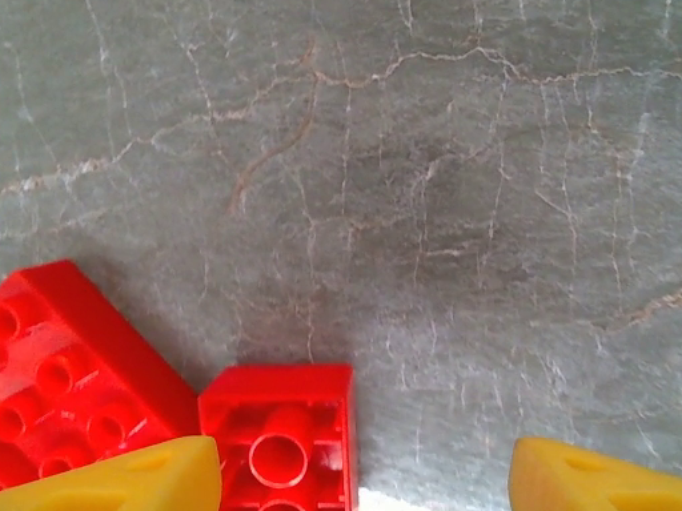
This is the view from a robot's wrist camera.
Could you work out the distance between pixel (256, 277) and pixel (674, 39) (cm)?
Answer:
About 11.0 cm
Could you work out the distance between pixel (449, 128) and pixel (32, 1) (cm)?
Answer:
About 10.3 cm
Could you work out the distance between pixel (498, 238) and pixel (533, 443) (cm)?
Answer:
About 5.3 cm
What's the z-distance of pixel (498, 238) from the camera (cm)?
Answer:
About 12.3 cm
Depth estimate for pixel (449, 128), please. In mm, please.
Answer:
About 121 mm
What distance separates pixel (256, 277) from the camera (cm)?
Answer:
About 13.0 cm
